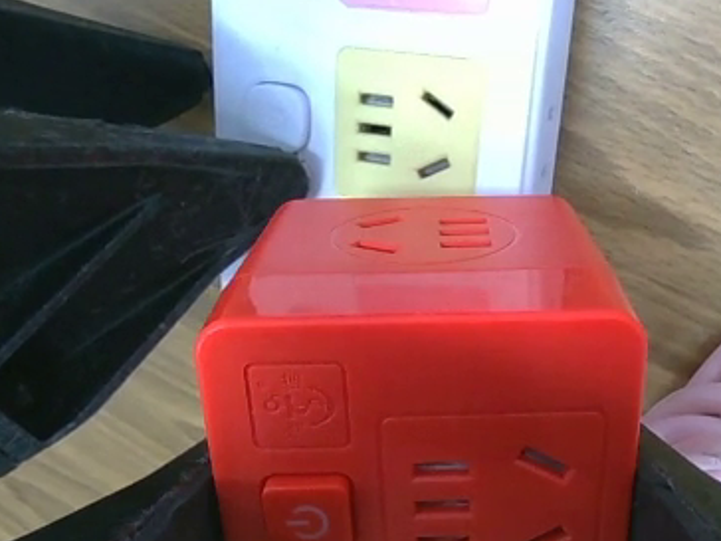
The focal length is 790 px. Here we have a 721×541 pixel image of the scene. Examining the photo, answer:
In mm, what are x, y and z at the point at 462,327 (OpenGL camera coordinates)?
(13, -7, -99)

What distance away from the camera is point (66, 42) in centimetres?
19.7

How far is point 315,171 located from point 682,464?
0.109 m

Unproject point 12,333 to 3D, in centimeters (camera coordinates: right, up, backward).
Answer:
(-6.3, -1.2, -15.0)

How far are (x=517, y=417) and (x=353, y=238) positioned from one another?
4.3 cm

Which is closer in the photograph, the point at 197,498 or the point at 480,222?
the point at 197,498

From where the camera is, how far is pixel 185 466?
0.386 ft

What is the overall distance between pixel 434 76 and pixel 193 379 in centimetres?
13.9

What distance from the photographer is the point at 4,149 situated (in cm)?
13.2

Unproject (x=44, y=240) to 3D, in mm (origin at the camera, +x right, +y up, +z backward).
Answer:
(-57, 5, -151)

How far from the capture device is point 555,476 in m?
0.104

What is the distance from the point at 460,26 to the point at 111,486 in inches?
8.39

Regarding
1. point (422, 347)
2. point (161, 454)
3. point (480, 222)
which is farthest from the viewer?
point (161, 454)

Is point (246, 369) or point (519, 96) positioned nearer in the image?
point (246, 369)

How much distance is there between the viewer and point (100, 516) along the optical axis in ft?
0.323

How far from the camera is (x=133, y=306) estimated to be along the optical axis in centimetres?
17.1

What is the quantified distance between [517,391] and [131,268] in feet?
0.308

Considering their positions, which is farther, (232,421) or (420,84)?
(420,84)

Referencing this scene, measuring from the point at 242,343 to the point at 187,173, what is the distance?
0.224 ft

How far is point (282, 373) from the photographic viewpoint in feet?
0.338

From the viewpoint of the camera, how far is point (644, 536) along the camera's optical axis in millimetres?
103

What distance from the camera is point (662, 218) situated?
0.185 meters

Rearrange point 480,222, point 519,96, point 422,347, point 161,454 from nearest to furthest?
point 422,347 → point 480,222 → point 519,96 → point 161,454
